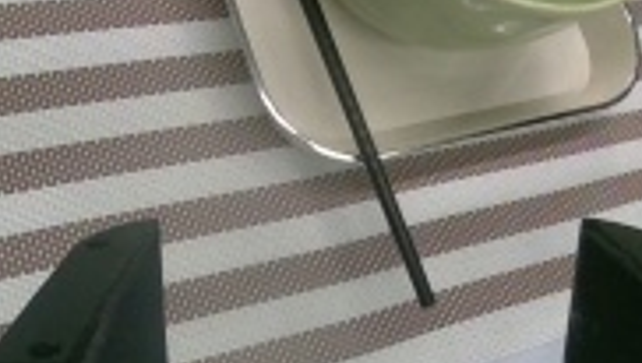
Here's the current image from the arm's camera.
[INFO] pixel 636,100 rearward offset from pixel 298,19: 51mm
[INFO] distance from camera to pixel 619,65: 288mm
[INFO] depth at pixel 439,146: 250mm
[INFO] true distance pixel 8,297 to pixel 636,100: 239mm
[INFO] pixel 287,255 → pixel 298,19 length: 79mm
